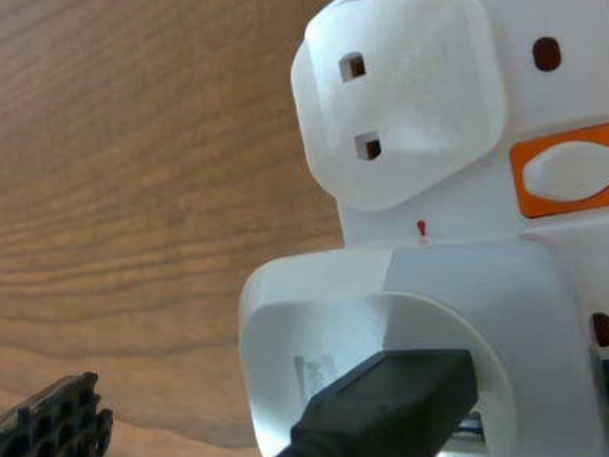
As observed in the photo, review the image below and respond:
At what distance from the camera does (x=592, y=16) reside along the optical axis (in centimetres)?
9.1

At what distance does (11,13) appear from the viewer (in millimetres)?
232

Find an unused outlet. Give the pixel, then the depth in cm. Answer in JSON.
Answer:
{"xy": [408, 87], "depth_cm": 10.4}

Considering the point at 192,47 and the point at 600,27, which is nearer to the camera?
the point at 600,27

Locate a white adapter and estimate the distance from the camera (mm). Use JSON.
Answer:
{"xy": [526, 314], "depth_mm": 74}

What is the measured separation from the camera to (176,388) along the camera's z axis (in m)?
0.201

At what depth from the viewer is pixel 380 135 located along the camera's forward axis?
0.360 ft

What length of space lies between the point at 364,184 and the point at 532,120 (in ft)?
0.122

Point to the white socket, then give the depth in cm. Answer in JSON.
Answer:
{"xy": [526, 126], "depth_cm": 9.6}

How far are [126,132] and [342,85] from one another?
116 millimetres

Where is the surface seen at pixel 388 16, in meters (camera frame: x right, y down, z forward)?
(0.018, -0.044, 0.104)

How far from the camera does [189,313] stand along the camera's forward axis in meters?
0.192

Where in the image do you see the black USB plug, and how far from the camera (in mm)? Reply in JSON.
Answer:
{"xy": [385, 415], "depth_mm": 57}

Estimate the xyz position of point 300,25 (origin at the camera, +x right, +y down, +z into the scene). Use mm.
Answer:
(-1, -60, 150)

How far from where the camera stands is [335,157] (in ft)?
0.380

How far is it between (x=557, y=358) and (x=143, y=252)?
0.163 metres

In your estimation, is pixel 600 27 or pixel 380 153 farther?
pixel 380 153

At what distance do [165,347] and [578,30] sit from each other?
173mm

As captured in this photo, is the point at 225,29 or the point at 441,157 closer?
the point at 441,157

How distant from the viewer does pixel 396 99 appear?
0.349 ft

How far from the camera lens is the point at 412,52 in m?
0.102
